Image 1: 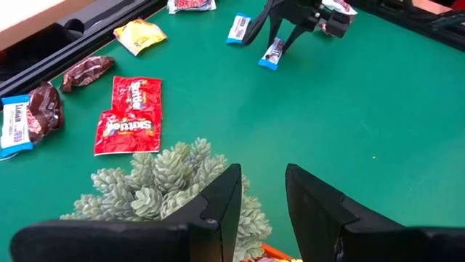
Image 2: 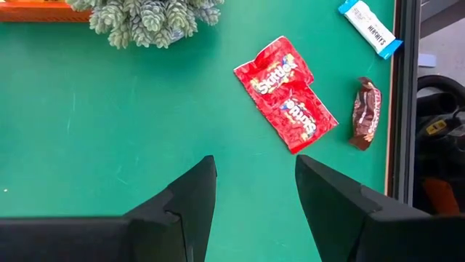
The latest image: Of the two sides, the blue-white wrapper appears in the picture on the right.
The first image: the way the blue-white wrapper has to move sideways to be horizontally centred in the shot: right.
